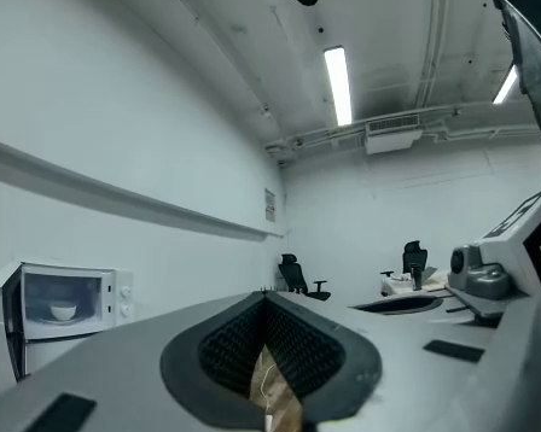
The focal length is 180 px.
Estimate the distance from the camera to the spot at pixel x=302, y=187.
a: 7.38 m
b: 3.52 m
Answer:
b
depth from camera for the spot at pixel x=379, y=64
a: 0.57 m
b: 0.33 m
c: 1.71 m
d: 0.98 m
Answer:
c
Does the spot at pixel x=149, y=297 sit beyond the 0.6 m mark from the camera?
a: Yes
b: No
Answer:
a
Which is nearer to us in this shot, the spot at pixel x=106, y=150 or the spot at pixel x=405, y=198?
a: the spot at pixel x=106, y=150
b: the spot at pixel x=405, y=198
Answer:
a
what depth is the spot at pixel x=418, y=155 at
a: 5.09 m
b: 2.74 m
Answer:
b
